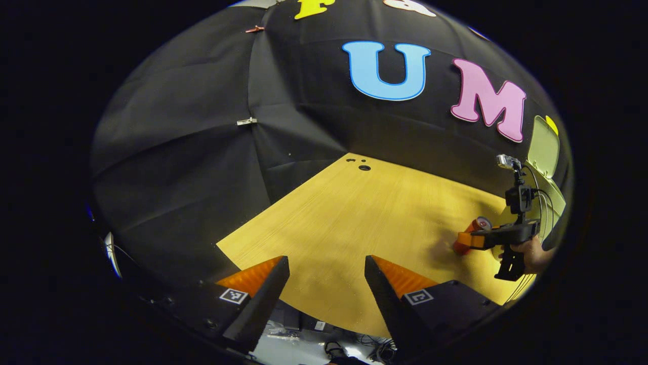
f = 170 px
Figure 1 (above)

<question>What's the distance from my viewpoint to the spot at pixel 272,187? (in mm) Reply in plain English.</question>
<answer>Somewhere near 846 mm.</answer>
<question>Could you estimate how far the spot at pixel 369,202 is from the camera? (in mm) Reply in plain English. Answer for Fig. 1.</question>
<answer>It's about 489 mm away.</answer>
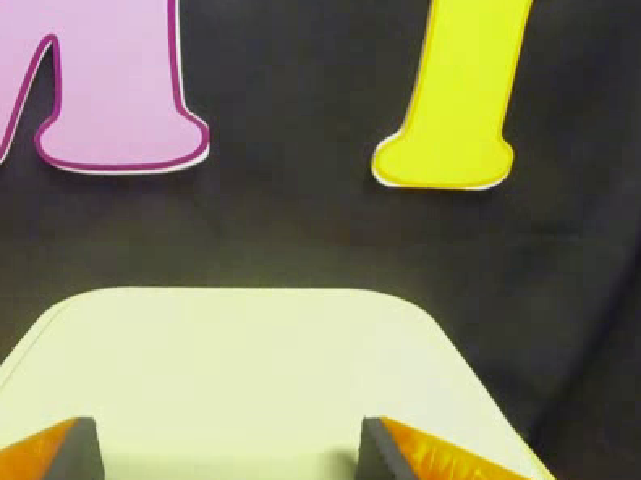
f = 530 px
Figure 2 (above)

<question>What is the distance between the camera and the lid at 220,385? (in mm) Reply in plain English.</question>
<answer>About 205 mm.</answer>
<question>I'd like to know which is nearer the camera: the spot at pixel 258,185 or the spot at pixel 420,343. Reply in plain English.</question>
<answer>The closer one is the spot at pixel 420,343.</answer>
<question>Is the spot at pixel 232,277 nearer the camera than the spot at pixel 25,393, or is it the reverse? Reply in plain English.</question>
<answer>The nearer one is the spot at pixel 25,393.</answer>
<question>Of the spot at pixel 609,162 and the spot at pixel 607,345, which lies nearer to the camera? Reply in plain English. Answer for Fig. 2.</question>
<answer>The spot at pixel 609,162 sits closer.</answer>
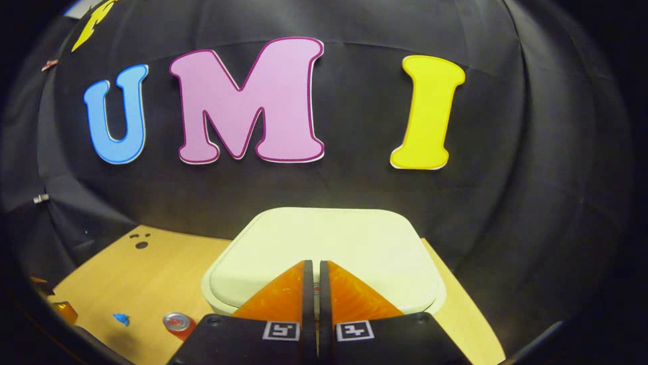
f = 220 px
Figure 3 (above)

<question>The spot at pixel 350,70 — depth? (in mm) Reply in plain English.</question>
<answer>Its depth is about 386 mm.</answer>
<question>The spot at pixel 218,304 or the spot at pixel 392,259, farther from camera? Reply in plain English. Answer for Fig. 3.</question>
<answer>The spot at pixel 392,259, by depth.</answer>
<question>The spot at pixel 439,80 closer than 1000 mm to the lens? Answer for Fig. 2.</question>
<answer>yes</answer>
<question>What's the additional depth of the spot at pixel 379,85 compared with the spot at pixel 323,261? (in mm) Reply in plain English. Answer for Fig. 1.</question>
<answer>That's about 181 mm.</answer>
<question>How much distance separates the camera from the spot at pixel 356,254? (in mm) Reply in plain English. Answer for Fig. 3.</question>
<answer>The camera is 203 mm from the spot at pixel 356,254.</answer>
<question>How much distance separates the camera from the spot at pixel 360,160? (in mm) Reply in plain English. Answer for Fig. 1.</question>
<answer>796 mm, roughly.</answer>
